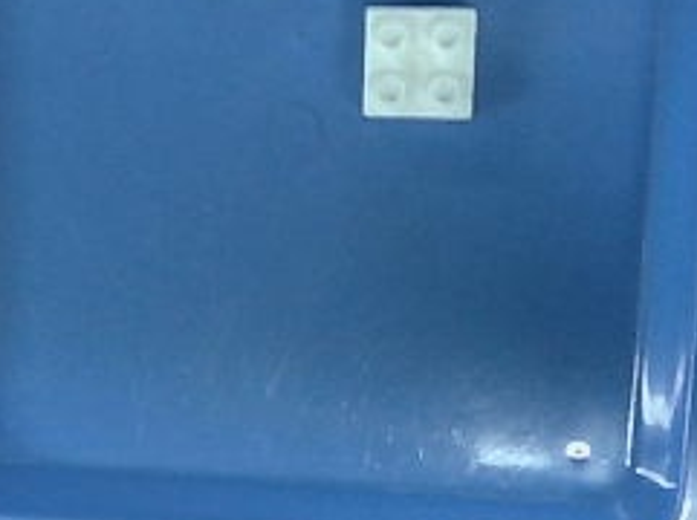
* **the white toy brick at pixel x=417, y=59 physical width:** 3.1 cm.
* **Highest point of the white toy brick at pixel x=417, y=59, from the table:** 2.3 cm.
